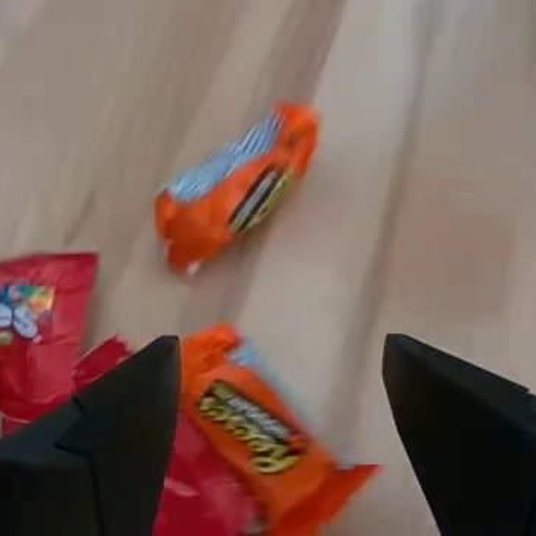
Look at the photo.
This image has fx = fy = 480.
breadth of the orange-wrapped candy at 221,198: 3 centimeters.
depth at the orange-wrapped candy at 221,198: 17 centimeters.
